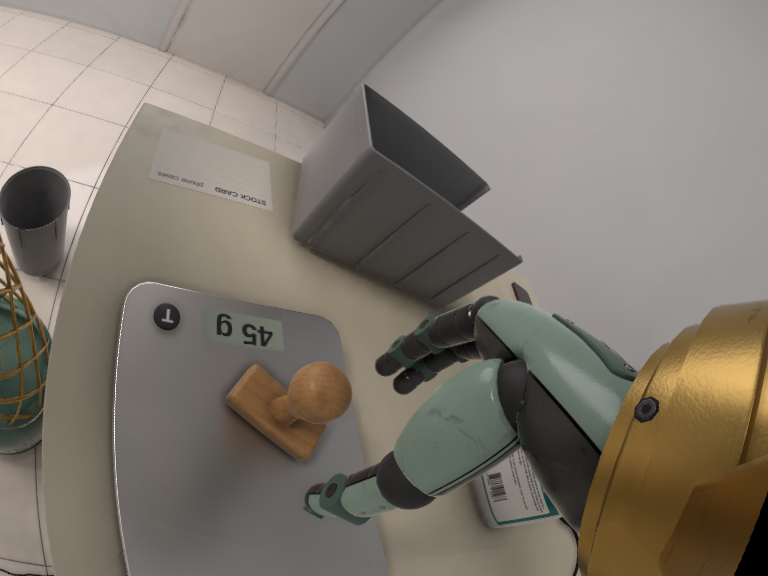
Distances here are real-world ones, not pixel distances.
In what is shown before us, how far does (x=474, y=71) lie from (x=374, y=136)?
4.597ft

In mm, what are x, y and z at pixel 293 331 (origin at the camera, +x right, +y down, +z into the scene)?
(-67, 32, 249)

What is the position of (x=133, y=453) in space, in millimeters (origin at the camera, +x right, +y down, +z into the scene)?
(-131, 86, 131)

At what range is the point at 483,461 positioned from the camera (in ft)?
0.232

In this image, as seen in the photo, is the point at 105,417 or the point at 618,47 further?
the point at 618,47

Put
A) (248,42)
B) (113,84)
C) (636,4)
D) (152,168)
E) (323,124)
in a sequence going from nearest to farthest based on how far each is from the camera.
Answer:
1. (152,168)
2. (636,4)
3. (113,84)
4. (248,42)
5. (323,124)

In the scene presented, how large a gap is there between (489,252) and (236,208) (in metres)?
0.262

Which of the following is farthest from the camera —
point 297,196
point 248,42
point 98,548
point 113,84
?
point 248,42

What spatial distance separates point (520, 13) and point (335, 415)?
1.915 metres

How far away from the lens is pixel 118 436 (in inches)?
5.11

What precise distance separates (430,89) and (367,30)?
2.619ft

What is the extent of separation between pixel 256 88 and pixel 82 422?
254.6 centimetres

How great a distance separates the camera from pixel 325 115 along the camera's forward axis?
7.880 feet

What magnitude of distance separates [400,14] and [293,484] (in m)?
2.517

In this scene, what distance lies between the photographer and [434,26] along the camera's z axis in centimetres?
170.6

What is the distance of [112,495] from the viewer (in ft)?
0.397

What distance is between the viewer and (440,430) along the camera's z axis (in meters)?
0.074

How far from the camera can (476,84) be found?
54.07 inches

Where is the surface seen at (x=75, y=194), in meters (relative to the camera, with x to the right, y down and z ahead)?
(-1.154, -0.350, 0.886)

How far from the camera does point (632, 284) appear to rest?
79.6 centimetres

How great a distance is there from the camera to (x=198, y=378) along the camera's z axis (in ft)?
0.592

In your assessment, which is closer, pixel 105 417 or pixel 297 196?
pixel 105 417
